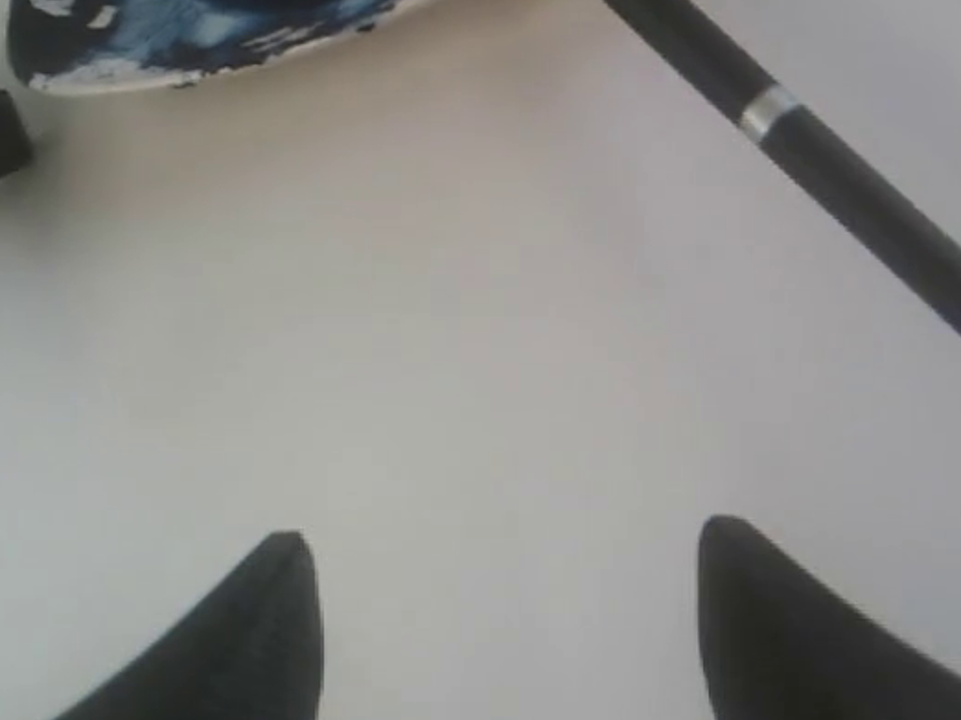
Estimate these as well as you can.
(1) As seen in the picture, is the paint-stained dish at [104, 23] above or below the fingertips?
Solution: above
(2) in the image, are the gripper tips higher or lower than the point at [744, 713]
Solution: higher
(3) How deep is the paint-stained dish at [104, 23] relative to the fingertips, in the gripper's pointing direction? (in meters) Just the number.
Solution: 0.190
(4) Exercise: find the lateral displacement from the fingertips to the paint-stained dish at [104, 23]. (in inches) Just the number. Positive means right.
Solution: -4.5
